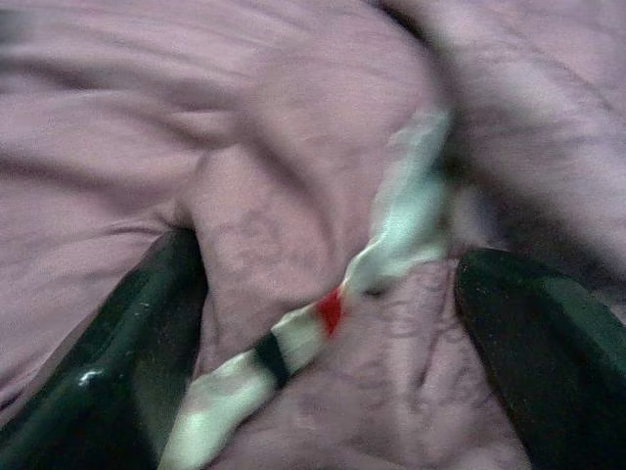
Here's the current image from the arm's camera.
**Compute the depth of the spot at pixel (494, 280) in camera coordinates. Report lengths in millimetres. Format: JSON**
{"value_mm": 83}

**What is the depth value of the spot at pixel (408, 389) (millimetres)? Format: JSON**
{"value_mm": 82}

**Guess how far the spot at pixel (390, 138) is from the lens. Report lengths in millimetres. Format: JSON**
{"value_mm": 90}

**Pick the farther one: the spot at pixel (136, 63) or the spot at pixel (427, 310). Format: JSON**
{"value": "spot at pixel (136, 63)"}

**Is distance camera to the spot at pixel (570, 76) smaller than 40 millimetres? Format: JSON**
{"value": false}

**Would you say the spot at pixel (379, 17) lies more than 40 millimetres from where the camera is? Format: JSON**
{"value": true}

